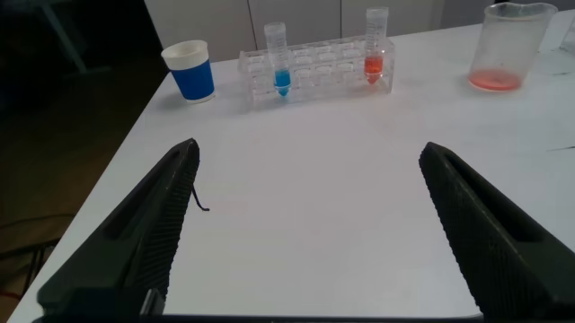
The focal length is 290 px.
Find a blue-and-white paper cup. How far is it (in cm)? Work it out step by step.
Pixel: (186, 58)
Edges: (183, 42), (192, 102)
Apparent size = √((192 − 183)² + (102 − 42)²) = 61 px
Actual size ≈ 10.5 cm
Depth = focal length × actual size / apparent size = 290 × 10.5 / 61 = 49.9 cm
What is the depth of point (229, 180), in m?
0.361
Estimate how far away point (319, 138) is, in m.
0.400
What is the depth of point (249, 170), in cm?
37.1
